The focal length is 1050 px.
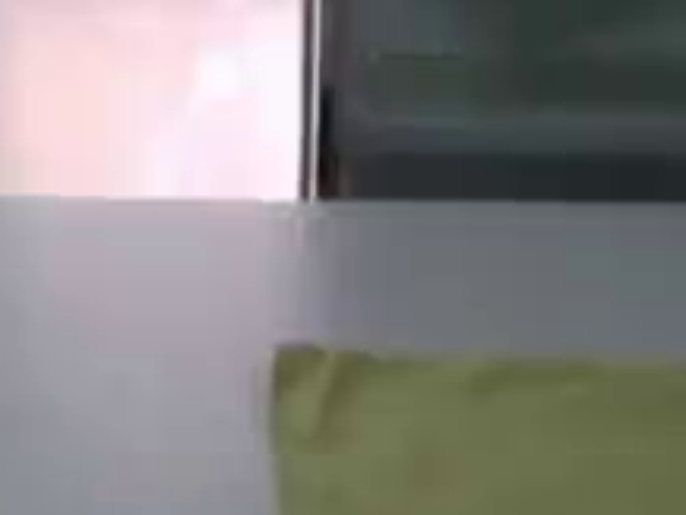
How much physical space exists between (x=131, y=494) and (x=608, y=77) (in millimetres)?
1231

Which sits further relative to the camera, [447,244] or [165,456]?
[447,244]

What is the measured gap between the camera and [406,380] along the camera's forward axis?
0.449 m

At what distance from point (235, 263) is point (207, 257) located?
0.021 meters

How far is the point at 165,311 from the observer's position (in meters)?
0.522

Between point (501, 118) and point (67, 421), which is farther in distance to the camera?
point (501, 118)

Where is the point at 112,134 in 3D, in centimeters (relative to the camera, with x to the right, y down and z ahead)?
(-41.7, -22.0, 184.8)

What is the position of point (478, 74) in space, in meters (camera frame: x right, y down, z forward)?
(0.180, -0.249, 1.481)

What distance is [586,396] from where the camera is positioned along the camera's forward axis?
1.451ft

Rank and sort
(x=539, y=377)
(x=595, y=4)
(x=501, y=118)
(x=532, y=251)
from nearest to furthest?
(x=539, y=377) < (x=532, y=251) < (x=501, y=118) < (x=595, y=4)

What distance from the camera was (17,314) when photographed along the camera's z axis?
20.10 inches

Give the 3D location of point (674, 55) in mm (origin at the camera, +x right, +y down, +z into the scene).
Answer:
(481, -295, 1625)

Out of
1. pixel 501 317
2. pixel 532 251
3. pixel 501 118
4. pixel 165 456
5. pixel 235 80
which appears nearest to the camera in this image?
pixel 165 456

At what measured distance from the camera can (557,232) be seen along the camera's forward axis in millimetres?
663

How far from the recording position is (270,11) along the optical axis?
1766mm

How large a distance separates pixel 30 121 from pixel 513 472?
1.619 metres

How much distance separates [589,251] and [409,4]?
40.32 inches

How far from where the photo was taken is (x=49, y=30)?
1.789 metres

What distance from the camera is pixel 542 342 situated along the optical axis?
501 mm

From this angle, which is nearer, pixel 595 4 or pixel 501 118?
pixel 501 118

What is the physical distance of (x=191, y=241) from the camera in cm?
62.5

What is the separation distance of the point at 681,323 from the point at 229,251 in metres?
0.246

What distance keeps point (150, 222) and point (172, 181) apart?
1.234 m
